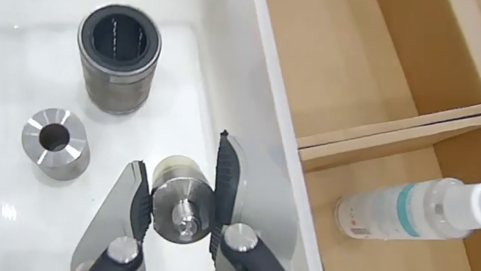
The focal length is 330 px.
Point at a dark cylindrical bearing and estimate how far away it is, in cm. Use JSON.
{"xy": [118, 39], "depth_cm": 22.0}
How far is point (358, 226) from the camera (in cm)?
25.9
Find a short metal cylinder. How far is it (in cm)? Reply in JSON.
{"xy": [54, 135], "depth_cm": 20.7}
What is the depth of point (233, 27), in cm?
23.0
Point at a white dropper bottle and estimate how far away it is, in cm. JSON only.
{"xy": [438, 208], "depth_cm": 19.6}
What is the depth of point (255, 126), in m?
0.215
